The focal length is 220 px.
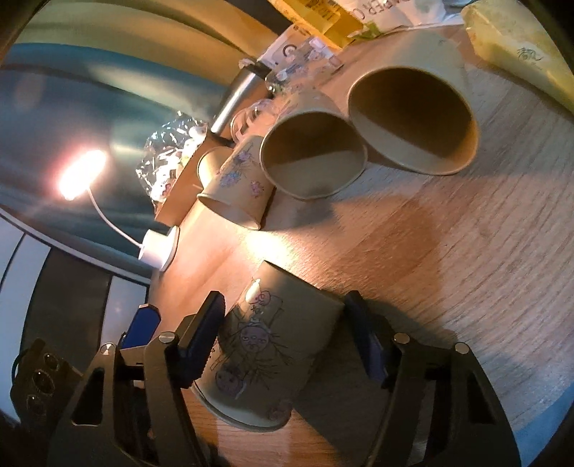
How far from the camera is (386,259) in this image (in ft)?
0.383

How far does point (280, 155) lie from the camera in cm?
15.8

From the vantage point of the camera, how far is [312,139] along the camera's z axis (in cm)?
17.7

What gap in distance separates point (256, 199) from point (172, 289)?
1.063 feet

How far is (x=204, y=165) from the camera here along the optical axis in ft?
0.940

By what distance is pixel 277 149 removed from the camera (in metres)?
0.153

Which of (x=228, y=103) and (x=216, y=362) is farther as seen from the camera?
(x=228, y=103)

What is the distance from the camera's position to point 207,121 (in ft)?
1.438

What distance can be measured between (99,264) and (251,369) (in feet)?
2.308

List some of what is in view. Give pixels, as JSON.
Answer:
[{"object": "lamp", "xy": [82, 172]}]

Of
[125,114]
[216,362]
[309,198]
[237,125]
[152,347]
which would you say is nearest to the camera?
[152,347]

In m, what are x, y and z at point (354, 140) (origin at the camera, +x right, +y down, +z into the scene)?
(0.053, -0.072, 0.150)

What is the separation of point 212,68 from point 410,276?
0.494 metres

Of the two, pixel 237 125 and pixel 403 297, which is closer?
pixel 403 297

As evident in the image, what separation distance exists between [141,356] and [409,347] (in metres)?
0.106

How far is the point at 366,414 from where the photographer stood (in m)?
0.085

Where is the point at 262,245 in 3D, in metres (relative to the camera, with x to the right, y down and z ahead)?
(-0.021, 0.009, 0.218)

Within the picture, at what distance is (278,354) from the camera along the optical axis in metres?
0.093
